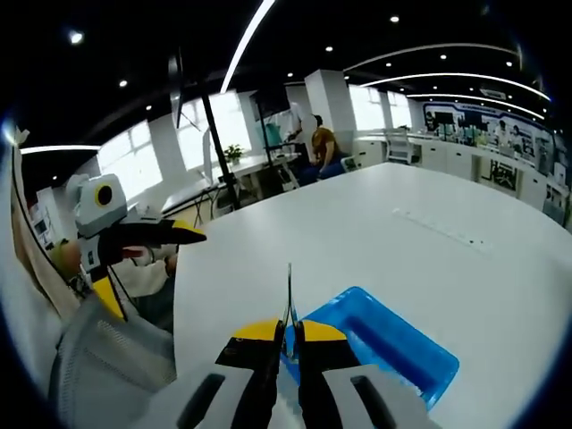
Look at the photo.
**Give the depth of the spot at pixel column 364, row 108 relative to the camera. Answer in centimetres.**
404.6 centimetres

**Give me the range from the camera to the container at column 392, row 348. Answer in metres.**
0.164 metres

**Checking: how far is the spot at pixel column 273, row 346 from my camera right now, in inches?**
2.8 inches

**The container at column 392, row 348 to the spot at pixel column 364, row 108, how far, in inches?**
216.4 inches

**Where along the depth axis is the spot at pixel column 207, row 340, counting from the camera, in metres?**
0.233 metres

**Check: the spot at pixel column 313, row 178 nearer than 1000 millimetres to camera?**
no

